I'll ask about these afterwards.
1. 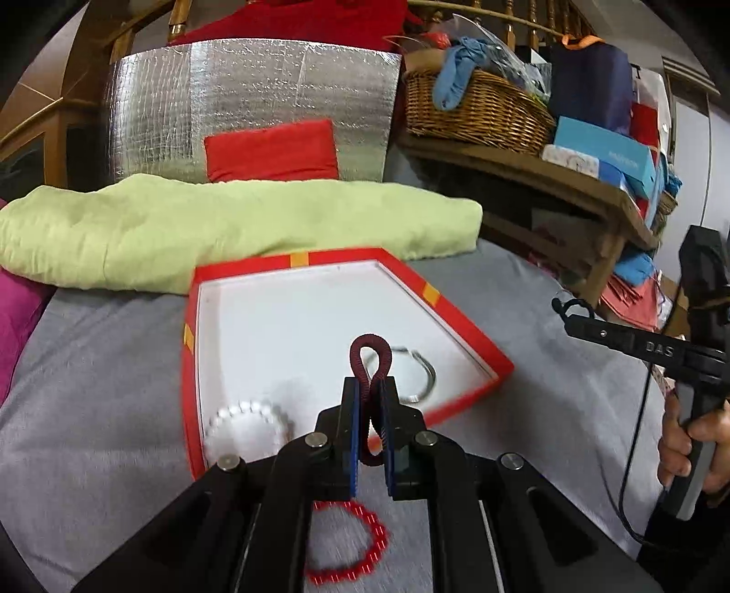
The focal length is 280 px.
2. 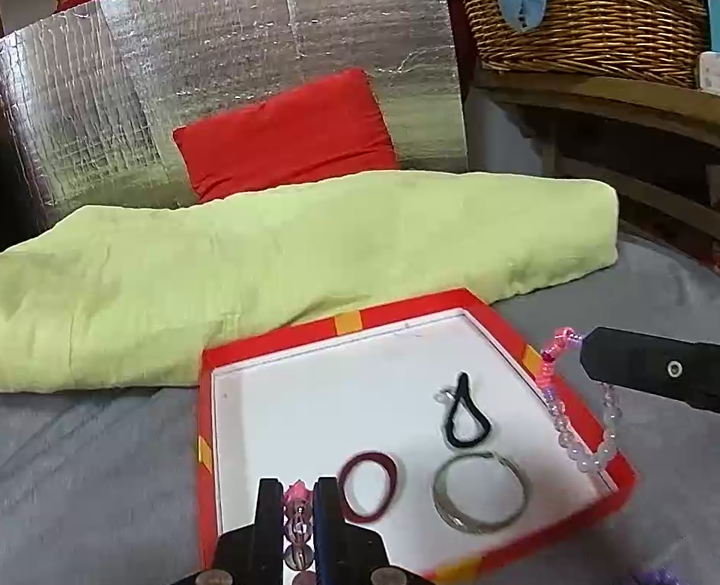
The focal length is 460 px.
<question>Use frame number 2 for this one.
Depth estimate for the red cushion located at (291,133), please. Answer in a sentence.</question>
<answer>In camera coordinates, the red cushion located at (291,133) has a depth of 86 cm.</answer>
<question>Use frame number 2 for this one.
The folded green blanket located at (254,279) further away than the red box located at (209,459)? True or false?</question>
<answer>true</answer>
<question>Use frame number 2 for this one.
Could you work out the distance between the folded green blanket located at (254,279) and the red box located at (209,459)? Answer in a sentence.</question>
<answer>The vector from the folded green blanket located at (254,279) to the red box located at (209,459) has a length of 18 cm.</answer>
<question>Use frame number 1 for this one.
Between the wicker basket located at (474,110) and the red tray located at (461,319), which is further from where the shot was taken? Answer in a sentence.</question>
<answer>Ranking the red tray located at (461,319) and the wicker basket located at (474,110) by depth, the farther comes out as the wicker basket.</answer>
